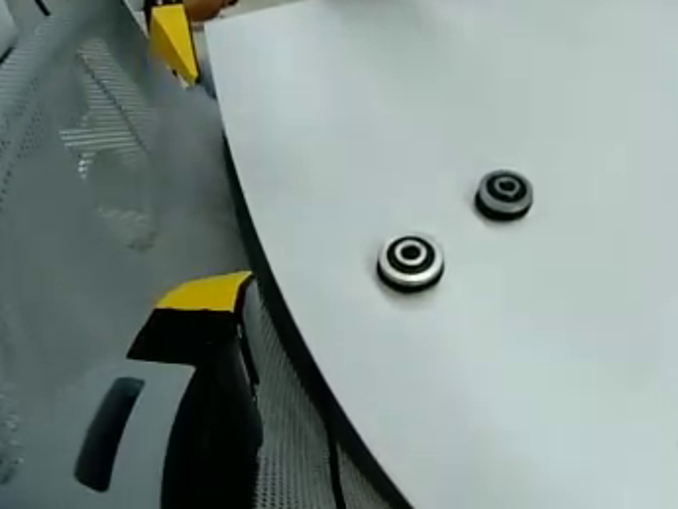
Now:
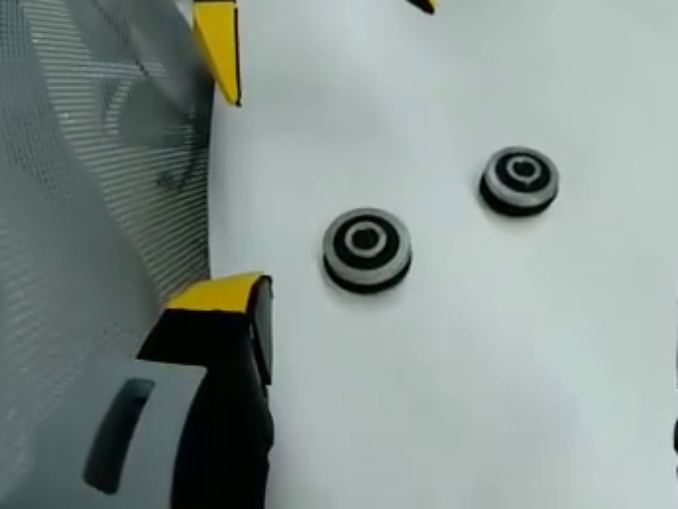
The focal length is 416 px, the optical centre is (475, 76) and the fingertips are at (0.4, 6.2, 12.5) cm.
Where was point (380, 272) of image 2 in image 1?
[422, 276]
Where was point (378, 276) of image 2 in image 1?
[420, 278]
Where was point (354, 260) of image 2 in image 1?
[402, 267]
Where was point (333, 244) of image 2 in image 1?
[384, 259]
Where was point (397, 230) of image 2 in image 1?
[432, 245]
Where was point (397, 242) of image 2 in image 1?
[433, 253]
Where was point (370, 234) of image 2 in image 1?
[413, 249]
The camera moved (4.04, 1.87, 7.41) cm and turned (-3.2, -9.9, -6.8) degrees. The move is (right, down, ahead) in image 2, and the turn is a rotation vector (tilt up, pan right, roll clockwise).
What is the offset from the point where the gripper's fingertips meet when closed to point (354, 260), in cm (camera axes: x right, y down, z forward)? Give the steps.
Match in image 1: (402, 267)
Lens distortion: large, but it has little effect on this depth
Corrected for the turn = (402, 267) rotated by (3.2, 9.9, 6.8) degrees = (456, 231)
Shift in x = 456 − 354 = 102 px
Pixels from centre = 456 − 475 = -19 px
Depth = (focal length × move right − pixels from centre × move ahead) / shift = (416 × 4.04 − (-19) × 7.41) / 102 = (1680.64 − (-140.79)) / 102 = 1821.43 / 102 = 17.9 cm
Right of the camera ≈ -5.7 cm
Down from the camera ≈ 8.7 cm
From the fingertips = (right, down, depth) − fingertips = (-5.7, 8.7, 17.9) − (0.4, 6.2, 12.5) = (-6.1, 2.5, 5.4) cm
Is that point where the fingertips would close? no
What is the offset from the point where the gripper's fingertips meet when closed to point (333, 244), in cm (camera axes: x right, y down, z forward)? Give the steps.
Match in image 1: (384, 259)
Lens distortion: large, but it has little effect on this depth
Corrected for the turn = (384, 259) rotated by (3.2, 9.9, 6.8) degrees = (440, 220)
Shift in x = 440 − 333 = 107 px
Pixels from centre = 440 − 475 = -35 px
Depth = (focal length × move right − pixels from centre × move ahead) / shift = (416 × 4.04 − (-35) × 7.41) / 107 = (1680.64 − (-259.35)) / 107 = 1939.99 / 107 = 18.1 cm
Right of the camera ≈ -6.9 cm
Down from the camera ≈ 8.1 cm
From the fingertips = (right, down, depth) − fingertips = (-6.9, 8.1, 18.1) − (0.4, 6.2, 12.5) = (-7.3, 1.9, 5.6) cm
Is that point where the fingertips would close? no
